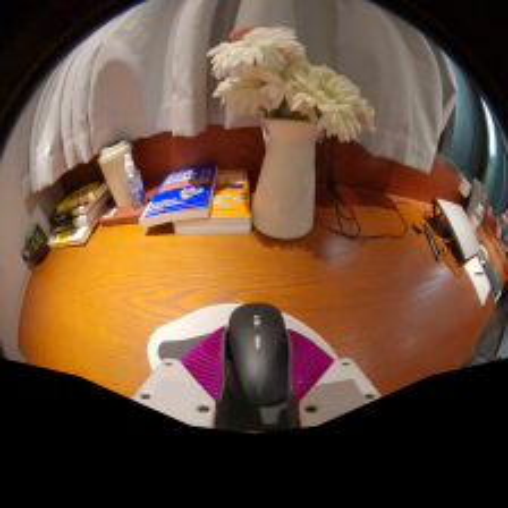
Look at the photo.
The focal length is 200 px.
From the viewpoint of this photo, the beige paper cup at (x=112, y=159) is 30.8 cm away.
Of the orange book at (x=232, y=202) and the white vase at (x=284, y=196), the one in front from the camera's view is the white vase.
